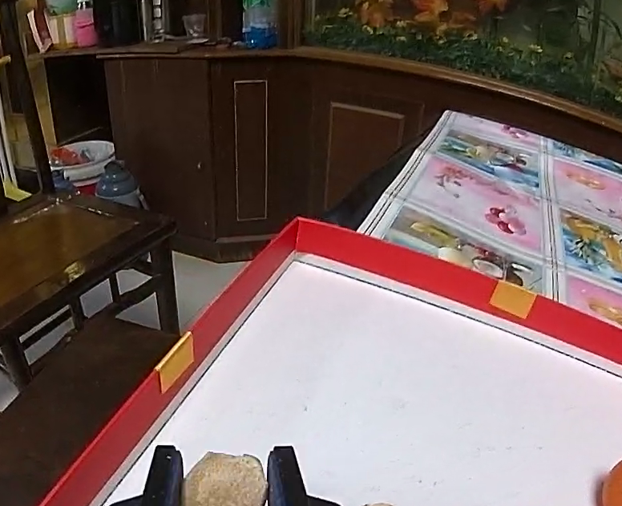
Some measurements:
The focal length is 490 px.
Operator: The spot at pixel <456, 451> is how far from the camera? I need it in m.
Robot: About 0.189 metres
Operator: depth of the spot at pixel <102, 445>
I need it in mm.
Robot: About 140 millimetres
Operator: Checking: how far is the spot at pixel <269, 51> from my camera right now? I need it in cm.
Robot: About 137.2 centimetres
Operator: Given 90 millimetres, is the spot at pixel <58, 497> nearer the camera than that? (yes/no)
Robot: No
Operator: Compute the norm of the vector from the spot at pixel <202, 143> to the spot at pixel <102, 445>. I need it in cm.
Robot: About 142.0 centimetres
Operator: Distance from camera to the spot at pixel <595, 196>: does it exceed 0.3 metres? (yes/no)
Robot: Yes
